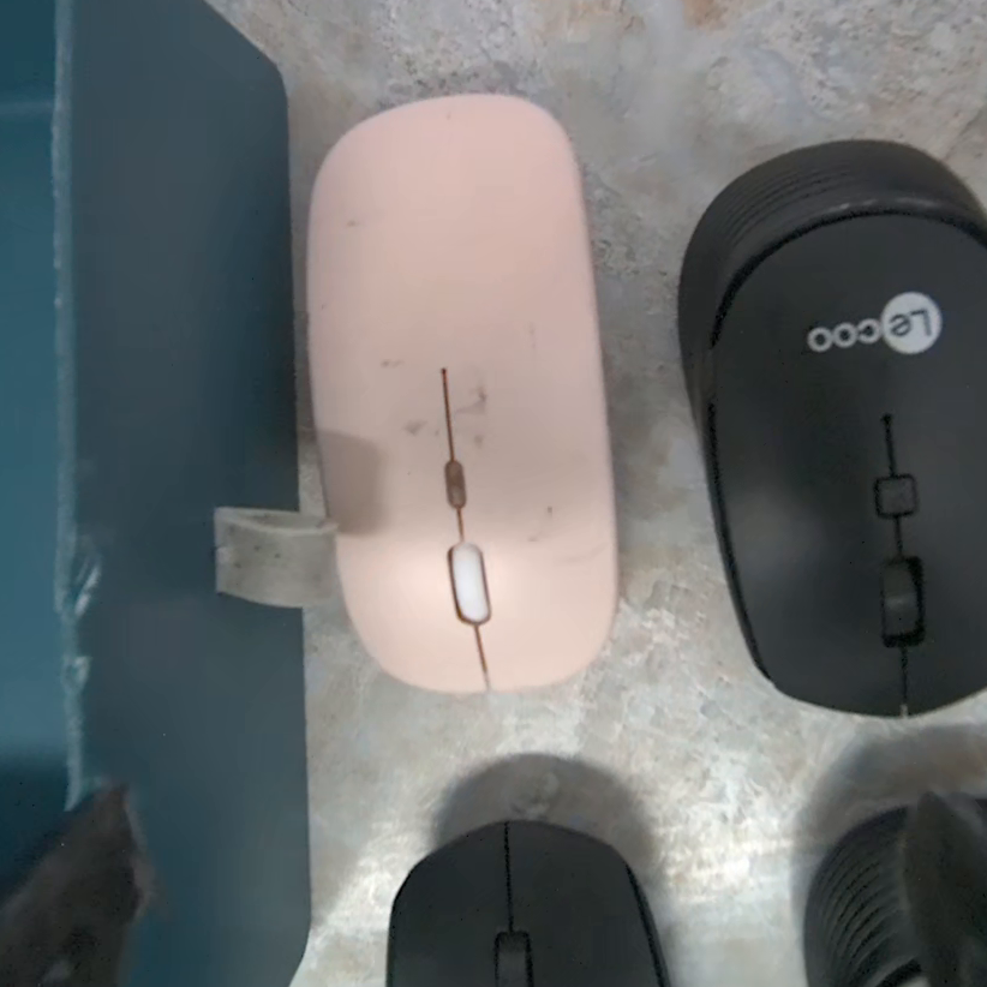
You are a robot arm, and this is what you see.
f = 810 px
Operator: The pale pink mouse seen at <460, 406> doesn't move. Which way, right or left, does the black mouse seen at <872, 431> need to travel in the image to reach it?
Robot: left
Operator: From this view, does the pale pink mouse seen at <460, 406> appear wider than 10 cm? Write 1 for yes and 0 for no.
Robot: 0
